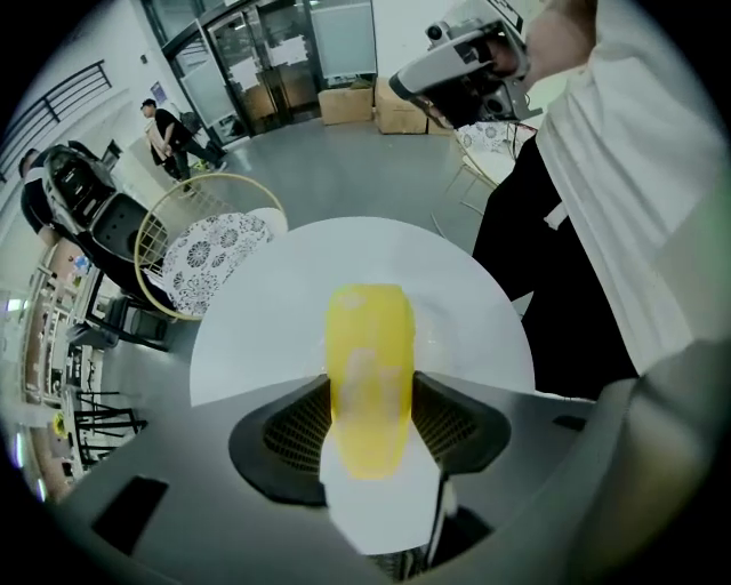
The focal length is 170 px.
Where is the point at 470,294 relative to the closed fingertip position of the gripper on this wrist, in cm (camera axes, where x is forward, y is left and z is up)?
(9.3, -12.2, 4.9)

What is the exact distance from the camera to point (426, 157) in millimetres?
1487

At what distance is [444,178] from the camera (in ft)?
4.360

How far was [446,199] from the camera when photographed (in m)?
1.227

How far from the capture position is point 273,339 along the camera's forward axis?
20.8cm

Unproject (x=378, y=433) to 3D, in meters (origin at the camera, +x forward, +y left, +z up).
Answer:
(0.082, -0.006, -0.082)

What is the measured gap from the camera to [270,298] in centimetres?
23.1

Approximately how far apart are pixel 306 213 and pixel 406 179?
0.909 m

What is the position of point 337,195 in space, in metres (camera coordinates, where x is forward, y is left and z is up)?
(1.355, 0.262, 0.811)

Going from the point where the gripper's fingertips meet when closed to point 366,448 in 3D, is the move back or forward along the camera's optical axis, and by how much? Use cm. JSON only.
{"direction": "back", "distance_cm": 2.6}

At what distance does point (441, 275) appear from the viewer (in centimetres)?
21.7

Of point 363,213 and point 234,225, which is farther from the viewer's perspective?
point 363,213

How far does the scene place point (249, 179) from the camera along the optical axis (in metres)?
0.519

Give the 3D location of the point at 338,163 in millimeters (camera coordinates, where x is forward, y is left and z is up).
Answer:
(1549, 308, 1321)

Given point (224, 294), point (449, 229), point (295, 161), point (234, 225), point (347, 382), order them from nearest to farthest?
point (347, 382) < point (224, 294) < point (234, 225) < point (449, 229) < point (295, 161)

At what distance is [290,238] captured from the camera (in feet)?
0.879

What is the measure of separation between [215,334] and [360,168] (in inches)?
70.71

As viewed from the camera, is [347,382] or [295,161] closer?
[347,382]

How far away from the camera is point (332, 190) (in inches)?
54.68

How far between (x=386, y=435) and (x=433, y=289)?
0.560 feet

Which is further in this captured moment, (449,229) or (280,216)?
(449,229)

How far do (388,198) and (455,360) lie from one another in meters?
1.389

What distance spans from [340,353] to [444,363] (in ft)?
0.457

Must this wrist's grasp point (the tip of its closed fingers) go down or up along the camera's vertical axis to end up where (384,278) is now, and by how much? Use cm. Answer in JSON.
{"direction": "up", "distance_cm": 7.0}

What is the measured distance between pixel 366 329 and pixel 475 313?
0.554 ft

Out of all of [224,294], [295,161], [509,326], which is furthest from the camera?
[295,161]

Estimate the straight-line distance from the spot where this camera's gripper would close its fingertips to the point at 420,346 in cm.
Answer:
8.5
